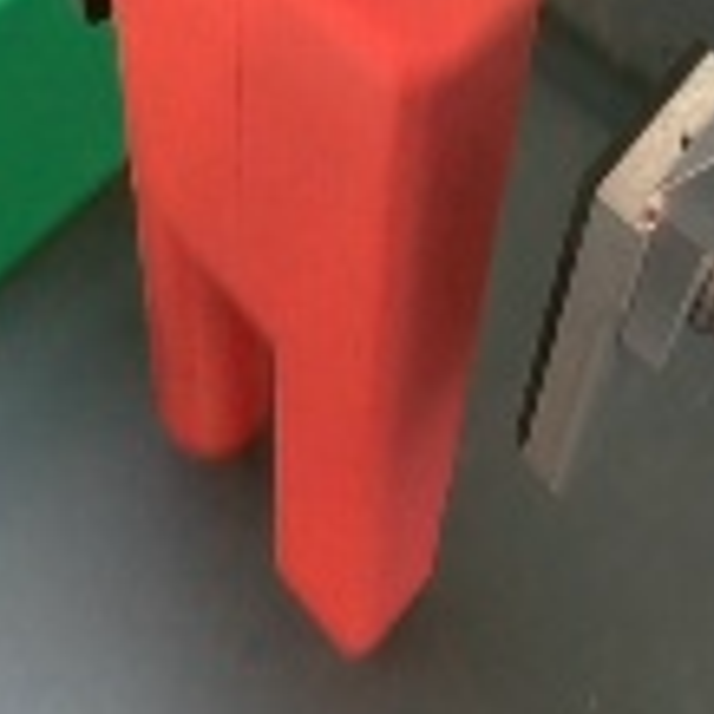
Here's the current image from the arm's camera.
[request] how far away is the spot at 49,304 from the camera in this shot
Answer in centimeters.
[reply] Depth: 21.5 cm.
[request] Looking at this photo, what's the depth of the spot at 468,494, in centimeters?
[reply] That's 20.1 cm.
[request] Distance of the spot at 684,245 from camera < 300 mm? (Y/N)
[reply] Y.
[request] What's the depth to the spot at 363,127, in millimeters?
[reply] Depth: 112 mm.
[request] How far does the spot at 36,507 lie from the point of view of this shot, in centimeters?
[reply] It's roughly 19.2 cm from the lens.
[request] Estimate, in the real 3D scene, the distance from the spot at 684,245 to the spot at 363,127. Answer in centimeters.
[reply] roughly 3.5 cm
